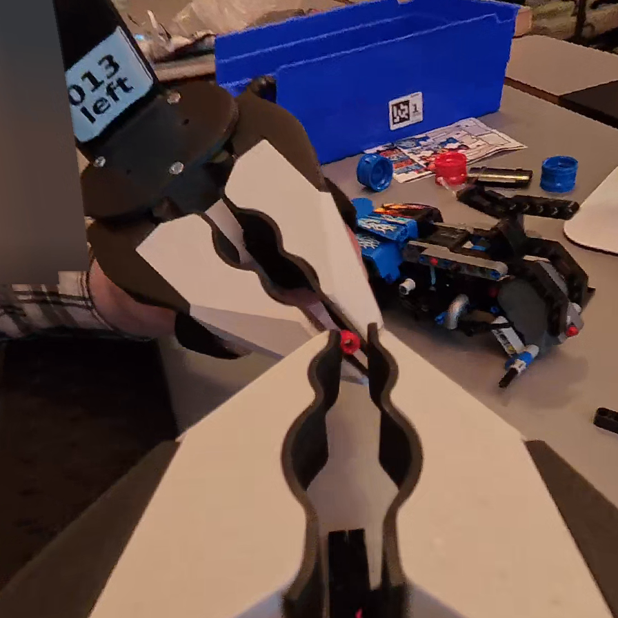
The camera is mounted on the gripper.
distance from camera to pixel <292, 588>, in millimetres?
66 mm.
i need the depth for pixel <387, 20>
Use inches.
31.3 in.
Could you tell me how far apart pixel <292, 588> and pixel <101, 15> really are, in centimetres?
21.2 cm.
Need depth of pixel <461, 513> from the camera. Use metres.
0.075 m.
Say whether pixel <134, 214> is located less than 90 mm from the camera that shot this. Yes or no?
No.
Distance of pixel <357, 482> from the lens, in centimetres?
27.6 cm.
